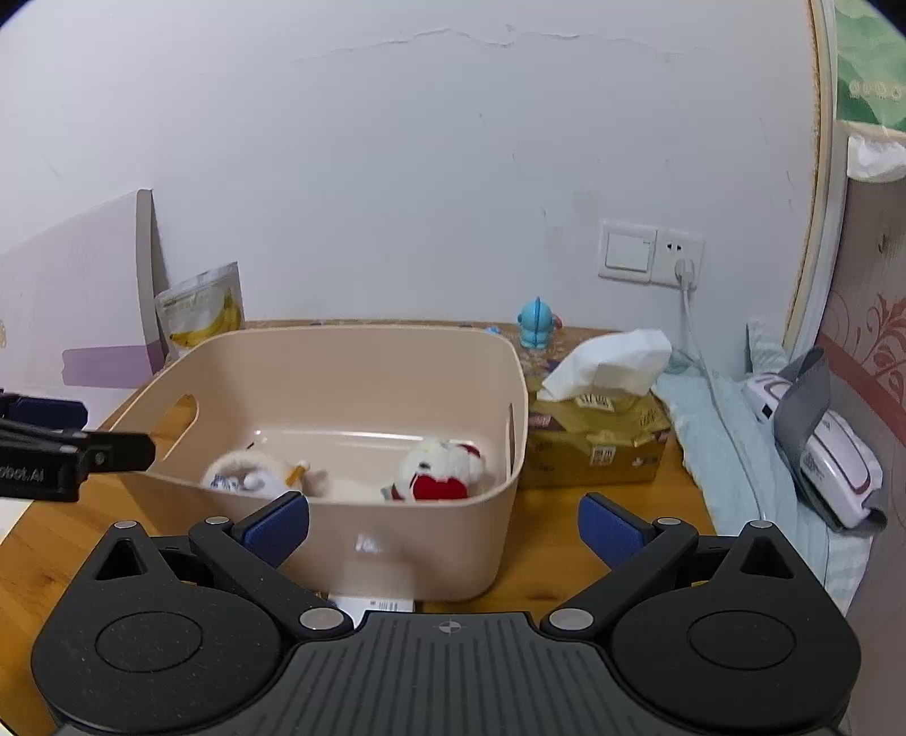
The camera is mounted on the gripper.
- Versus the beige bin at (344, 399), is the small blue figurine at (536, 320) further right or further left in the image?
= right
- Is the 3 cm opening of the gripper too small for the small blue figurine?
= Yes
